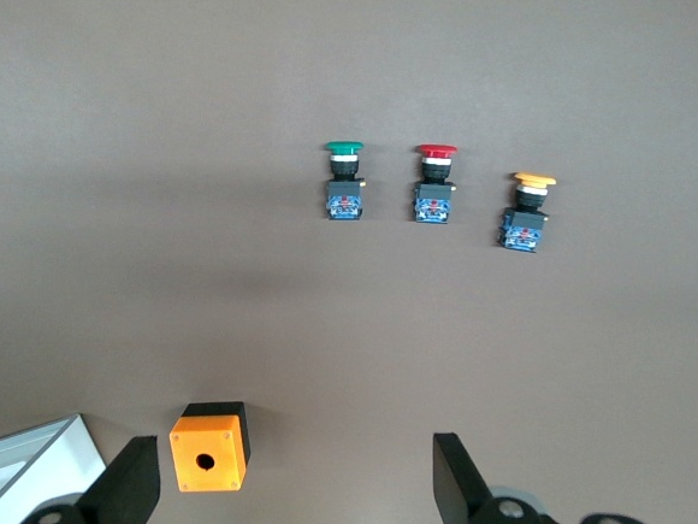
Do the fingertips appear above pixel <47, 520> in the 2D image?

yes

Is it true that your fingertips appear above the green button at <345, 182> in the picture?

no

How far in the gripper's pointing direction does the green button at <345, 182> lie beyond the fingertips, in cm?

approx. 32.1 centimeters

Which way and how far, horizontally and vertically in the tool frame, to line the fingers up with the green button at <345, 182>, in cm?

3.3 centimeters to the right; 11.4 centimeters up

